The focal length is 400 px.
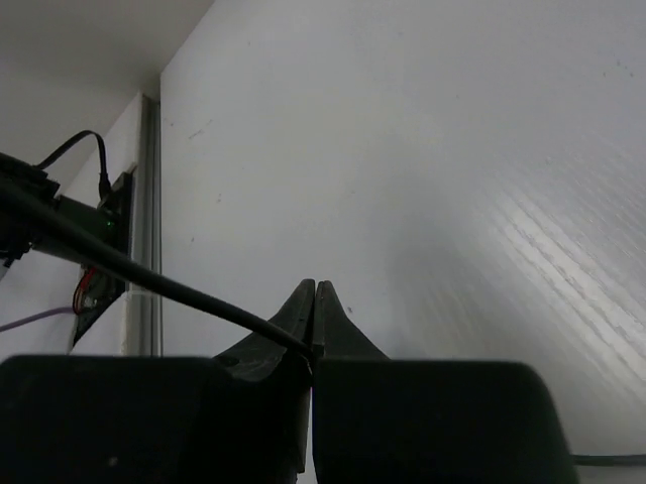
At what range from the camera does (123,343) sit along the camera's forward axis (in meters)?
0.32

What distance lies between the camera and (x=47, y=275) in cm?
57.1

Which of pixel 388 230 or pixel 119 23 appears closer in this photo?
pixel 388 230

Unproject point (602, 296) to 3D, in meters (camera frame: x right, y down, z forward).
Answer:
(0.087, 0.019, 0.126)

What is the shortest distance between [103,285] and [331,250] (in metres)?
0.30

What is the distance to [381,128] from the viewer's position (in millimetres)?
226

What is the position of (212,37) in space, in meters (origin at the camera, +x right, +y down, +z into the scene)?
(-0.152, -0.256, 0.500)

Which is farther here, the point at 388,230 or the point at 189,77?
the point at 189,77

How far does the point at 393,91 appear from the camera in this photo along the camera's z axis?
23.1cm

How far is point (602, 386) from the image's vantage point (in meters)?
0.12

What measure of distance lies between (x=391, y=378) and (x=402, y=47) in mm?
249

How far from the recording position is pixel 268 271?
24.3 cm

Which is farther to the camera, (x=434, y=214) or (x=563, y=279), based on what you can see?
(x=434, y=214)

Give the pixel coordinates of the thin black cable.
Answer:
(182,290)

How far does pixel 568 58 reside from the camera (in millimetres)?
166

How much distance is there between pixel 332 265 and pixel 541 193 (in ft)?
0.34

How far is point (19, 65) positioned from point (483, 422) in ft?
2.39

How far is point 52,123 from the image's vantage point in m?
0.61
